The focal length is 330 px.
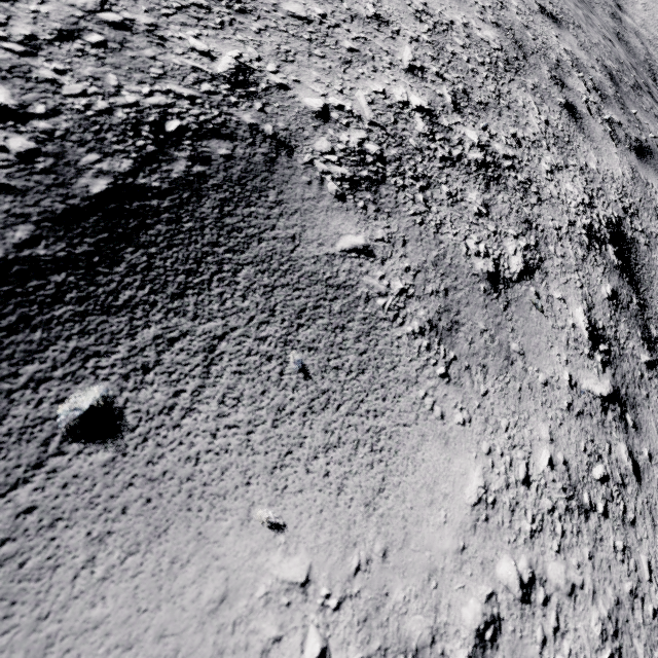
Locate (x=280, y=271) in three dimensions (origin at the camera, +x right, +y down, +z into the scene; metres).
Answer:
(-0.10, -0.12, 0.69)

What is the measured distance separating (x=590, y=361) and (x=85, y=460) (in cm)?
142

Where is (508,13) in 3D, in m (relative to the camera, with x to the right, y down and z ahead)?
(1.46, -2.56, 2.67)

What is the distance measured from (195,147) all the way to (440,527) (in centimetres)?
93

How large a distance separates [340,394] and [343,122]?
84 centimetres

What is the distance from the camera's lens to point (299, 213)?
0.78m

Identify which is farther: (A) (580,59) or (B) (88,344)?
(A) (580,59)

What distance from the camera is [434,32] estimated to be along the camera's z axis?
169cm

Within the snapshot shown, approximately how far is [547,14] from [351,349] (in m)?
5.01

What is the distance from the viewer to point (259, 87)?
89 centimetres

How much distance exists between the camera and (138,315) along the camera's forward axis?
53cm

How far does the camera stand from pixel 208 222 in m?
0.66

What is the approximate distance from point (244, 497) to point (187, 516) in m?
0.08

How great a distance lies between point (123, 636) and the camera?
392 millimetres

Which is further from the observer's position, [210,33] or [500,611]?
[210,33]

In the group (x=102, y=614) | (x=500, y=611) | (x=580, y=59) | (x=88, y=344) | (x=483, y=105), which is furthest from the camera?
(x=580, y=59)

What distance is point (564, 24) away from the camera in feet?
12.7

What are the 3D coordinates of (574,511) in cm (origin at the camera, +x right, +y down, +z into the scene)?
(61, 46, 82)

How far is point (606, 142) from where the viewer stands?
250 centimetres

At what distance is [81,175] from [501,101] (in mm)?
2030

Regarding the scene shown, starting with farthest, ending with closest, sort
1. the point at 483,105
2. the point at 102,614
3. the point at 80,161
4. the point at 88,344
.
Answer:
the point at 483,105 → the point at 80,161 → the point at 88,344 → the point at 102,614

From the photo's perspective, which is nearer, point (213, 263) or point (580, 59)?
point (213, 263)

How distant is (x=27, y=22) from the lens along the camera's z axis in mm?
645
